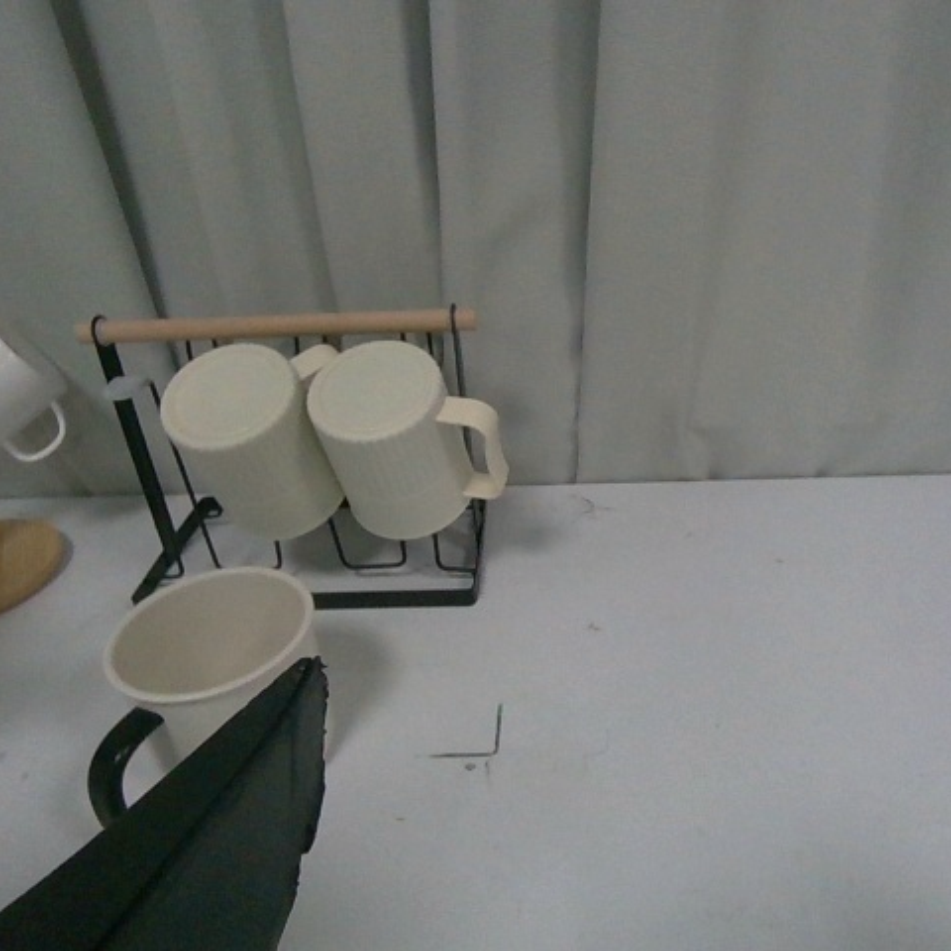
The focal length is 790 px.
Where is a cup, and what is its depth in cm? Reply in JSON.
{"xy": [207, 644], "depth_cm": 41.7}
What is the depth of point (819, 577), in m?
0.53
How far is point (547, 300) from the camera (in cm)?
53.7
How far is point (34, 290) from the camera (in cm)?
52.2
